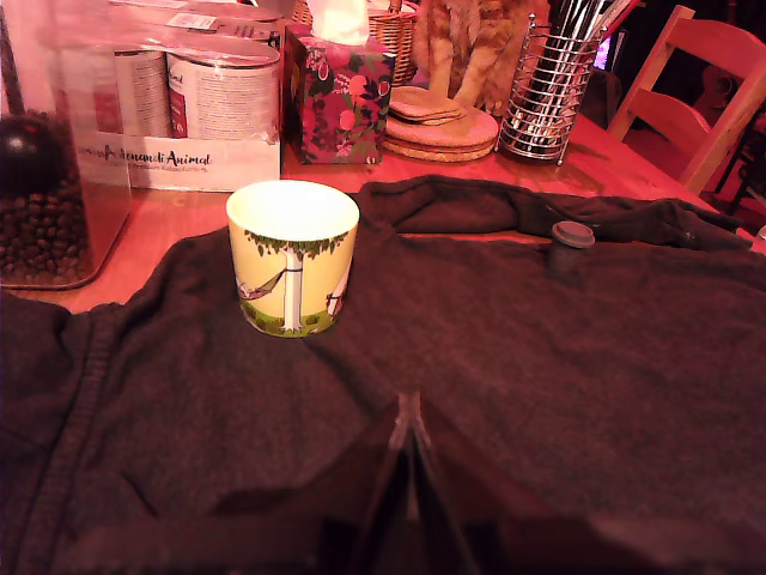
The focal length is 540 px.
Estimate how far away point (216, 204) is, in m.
0.503
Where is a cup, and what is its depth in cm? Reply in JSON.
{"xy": [304, 286], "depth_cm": 33.5}
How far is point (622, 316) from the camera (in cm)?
42.5
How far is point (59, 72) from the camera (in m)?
0.310
